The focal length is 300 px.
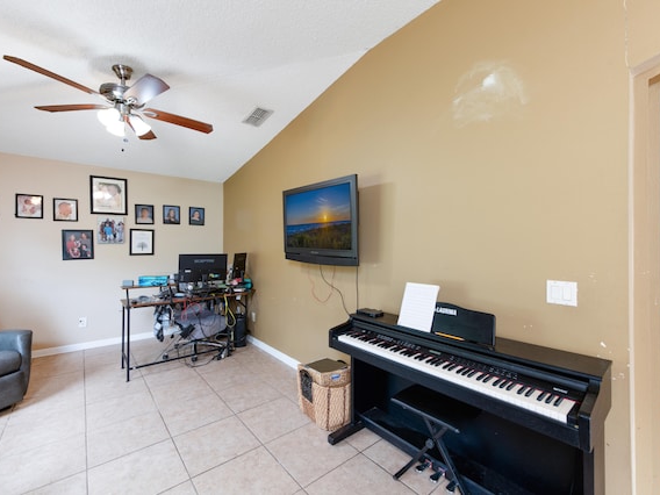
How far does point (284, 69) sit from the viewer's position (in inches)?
96.7

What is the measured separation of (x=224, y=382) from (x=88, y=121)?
294 cm

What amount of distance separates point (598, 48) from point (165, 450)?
336 cm

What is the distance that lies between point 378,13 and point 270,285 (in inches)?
114

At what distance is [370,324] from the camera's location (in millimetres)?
2117

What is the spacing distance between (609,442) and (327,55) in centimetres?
293

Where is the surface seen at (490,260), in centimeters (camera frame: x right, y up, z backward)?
(95, -8, -180)

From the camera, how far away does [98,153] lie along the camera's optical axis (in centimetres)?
352

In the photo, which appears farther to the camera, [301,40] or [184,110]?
[184,110]

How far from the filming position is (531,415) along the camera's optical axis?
126cm

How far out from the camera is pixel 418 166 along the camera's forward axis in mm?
2154

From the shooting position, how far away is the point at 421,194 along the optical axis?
214 centimetres

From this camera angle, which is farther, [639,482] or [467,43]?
[467,43]

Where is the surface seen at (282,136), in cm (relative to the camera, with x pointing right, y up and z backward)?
(-56, 130, -347)

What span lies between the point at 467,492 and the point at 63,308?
4615 millimetres

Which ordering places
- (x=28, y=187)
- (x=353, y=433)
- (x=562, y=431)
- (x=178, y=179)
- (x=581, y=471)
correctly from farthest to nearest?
(x=178, y=179) → (x=28, y=187) → (x=353, y=433) → (x=581, y=471) → (x=562, y=431)

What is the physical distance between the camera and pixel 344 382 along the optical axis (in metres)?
2.33

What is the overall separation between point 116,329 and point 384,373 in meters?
3.76

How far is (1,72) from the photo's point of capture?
2041mm

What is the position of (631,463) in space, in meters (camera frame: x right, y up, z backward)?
(1.35, -0.97, -1.39)

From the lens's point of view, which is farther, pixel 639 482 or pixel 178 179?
pixel 178 179

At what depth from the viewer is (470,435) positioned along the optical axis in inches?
72.8

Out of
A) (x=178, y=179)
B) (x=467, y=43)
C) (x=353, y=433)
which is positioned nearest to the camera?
(x=467, y=43)
